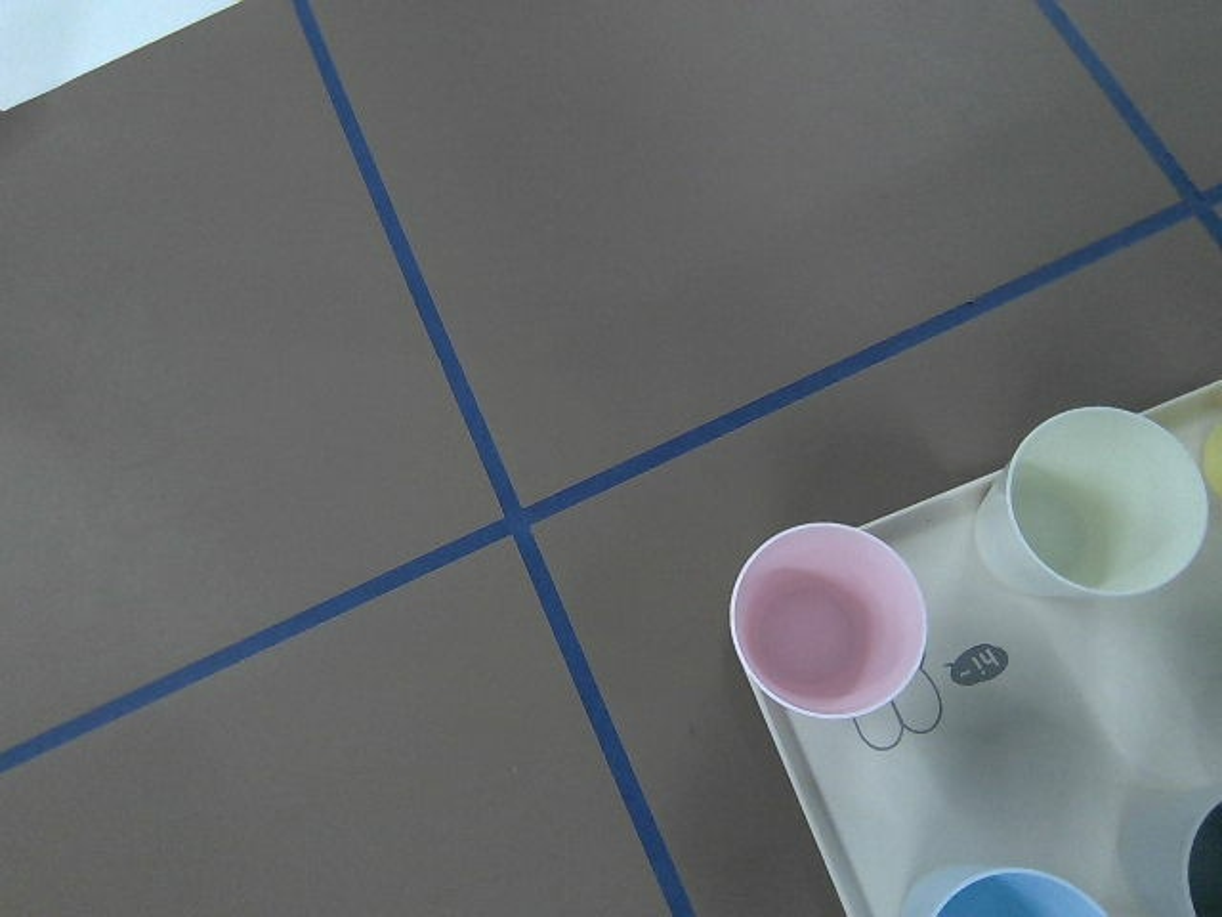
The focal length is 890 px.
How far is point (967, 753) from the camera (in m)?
0.410
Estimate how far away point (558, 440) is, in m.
0.475
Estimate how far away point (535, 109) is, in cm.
53.3
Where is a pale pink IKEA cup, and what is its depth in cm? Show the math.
Location: (825, 602)
Endpoints: (732, 620), (925, 620)
Size in the image = 925 - 732 = 193 px
Real size ≈ 8.5 cm
Distance = focal length × real size / size in the image = 890 × 8.5 / 193 = 39.2 cm
